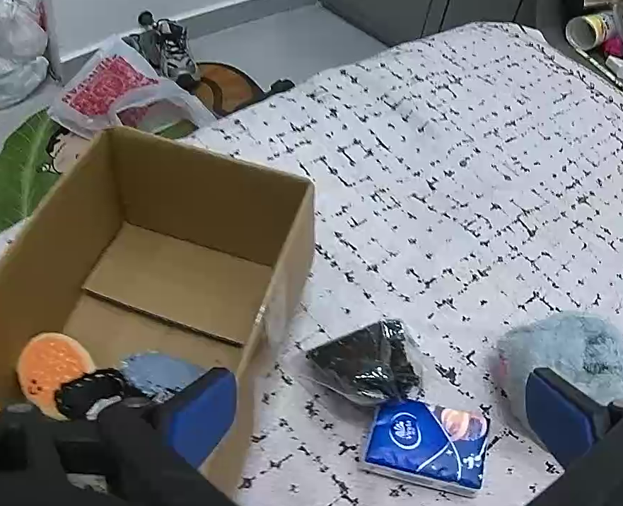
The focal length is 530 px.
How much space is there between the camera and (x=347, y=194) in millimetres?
445

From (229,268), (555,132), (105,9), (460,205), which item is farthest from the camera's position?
(105,9)

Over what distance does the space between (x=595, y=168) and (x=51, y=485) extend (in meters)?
0.565

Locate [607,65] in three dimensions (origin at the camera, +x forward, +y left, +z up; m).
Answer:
(0.746, -0.490, 0.321)

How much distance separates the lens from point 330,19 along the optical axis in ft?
5.286

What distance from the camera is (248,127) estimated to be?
47.4 centimetres

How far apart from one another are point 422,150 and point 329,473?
312 mm

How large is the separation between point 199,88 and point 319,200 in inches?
37.60

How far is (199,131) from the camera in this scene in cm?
47.2

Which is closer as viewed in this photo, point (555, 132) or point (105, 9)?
point (555, 132)

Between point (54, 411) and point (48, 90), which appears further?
point (48, 90)

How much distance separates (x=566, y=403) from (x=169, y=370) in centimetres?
22.9

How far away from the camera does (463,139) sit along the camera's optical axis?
492mm

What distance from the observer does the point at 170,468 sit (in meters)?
0.076

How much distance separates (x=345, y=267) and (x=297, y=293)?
0.229ft

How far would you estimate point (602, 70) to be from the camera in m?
0.715

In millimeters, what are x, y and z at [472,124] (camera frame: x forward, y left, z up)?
(520, -165, 135)

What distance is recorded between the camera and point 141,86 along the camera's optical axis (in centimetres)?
108.3

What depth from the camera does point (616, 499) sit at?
0.063 m

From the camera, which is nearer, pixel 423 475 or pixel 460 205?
pixel 423 475

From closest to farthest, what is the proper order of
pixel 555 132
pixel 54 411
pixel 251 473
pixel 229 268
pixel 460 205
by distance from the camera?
pixel 54 411 → pixel 251 473 → pixel 229 268 → pixel 460 205 → pixel 555 132

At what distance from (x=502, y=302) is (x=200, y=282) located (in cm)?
22.3

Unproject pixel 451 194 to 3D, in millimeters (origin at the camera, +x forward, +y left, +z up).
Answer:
(452, -123, 52)
